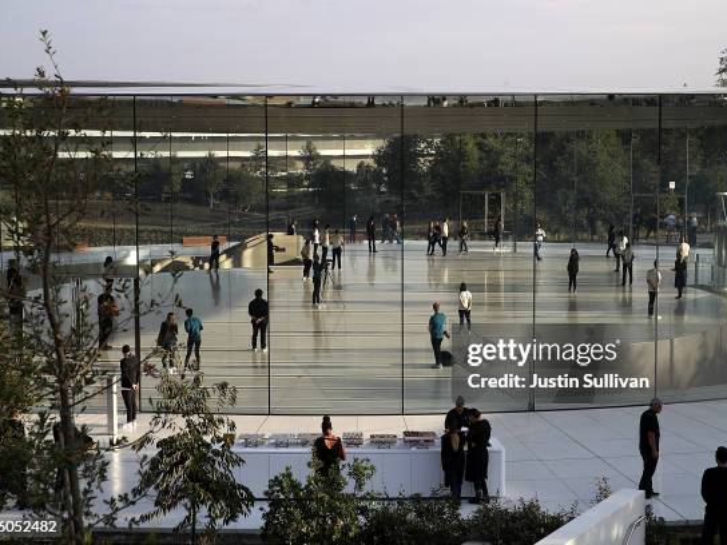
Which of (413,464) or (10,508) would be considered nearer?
(10,508)

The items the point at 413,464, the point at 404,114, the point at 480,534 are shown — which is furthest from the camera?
the point at 404,114

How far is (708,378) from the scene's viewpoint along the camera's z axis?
21.4 metres

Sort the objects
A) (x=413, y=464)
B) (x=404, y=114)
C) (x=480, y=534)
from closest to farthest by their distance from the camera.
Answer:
(x=480, y=534) → (x=413, y=464) → (x=404, y=114)

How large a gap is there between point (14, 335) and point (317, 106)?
1269 cm

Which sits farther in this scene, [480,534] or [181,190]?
[181,190]

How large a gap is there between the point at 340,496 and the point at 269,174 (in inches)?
425

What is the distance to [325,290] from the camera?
2082 cm

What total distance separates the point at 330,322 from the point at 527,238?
413 centimetres

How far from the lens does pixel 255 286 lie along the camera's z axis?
20935 millimetres

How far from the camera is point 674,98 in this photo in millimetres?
20254

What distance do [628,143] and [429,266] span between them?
4.48m

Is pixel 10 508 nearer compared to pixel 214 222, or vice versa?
pixel 10 508

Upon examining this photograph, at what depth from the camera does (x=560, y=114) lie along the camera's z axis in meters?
20.5

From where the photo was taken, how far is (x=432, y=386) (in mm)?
20500

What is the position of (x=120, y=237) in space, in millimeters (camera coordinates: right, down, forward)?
(-4539, -663, 20765)

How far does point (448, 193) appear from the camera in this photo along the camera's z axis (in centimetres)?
2132

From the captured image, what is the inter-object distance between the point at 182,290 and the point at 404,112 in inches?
218

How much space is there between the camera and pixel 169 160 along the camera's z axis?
21.2 meters

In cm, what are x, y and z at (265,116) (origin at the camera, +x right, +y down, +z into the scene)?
(-177, -281, 1998)

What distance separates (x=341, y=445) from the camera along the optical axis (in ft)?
42.9

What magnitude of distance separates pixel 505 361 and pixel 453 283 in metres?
1.85

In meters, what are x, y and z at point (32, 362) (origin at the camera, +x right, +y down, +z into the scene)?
(-2.32, 0.63, 7.78)
